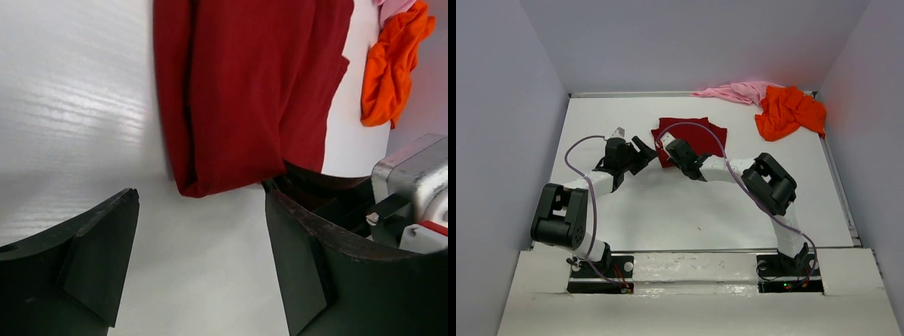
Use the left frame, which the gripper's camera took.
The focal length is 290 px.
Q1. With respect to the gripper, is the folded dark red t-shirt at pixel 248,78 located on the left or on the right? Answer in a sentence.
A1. Compared with the jaws, the folded dark red t-shirt at pixel 248,78 is off to the right.

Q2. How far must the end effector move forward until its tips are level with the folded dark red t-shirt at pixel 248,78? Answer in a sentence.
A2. The remaining forward travel before the fingers are even with the folded dark red t-shirt at pixel 248,78 is 0.105 m.

